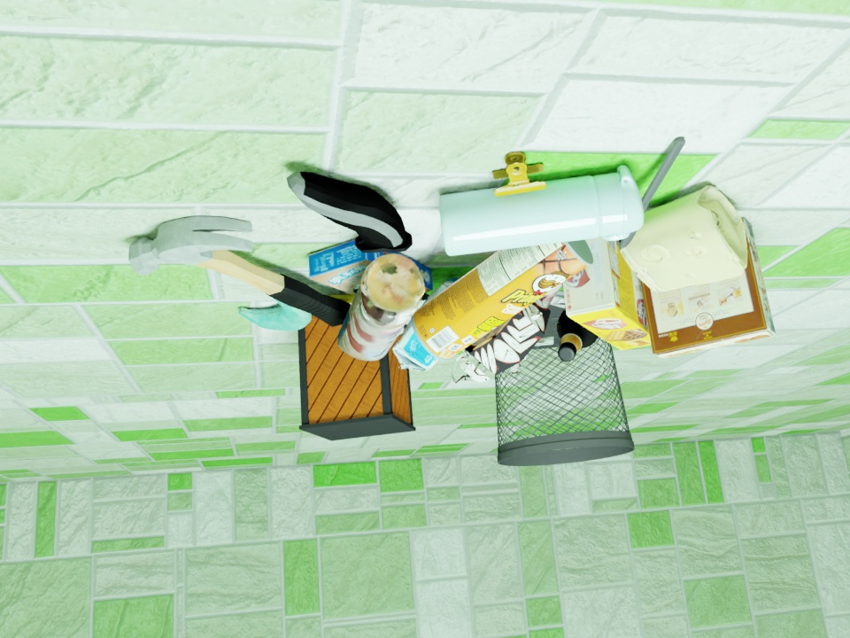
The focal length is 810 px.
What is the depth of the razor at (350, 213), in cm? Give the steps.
Edges: (307, 171), (404, 250)
Real size across the view ≈ 12.5 cm
Apparent size = √((404 - 307)² + (250 - 171)²) = 125 px
Depth = focal length × real size / apparent size = 810 × 12.5 / 125 = 81.0 cm
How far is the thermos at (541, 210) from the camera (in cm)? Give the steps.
Edges: (441, 233), (642, 200)
Real size across the view ≈ 21.1 cm
Apparent size = √((642 - 441)² + (233 - 200)²) = 204 px
Depth = focal length × real size / apparent size = 810 × 21.1 / 204 = 83.8 cm
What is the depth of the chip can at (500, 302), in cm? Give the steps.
Edges: (401, 364), (581, 241)
Real size across the view ≈ 25.5 cm
Apparent size = √((581 - 401)² + (364 - 241)²) = 218 px
Depth = focal length × real size / apparent size = 810 × 25.5 / 218 = 94.7 cm
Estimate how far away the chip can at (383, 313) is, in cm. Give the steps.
Edges: (403, 255), (360, 360)
Real size across the view ≈ 14.1 cm
Apparent size = √((403 - 360)² + (360 - 255)²) = 113 px
Depth = focal length × real size / apparent size = 810 × 14.1 / 113 = 101.1 cm
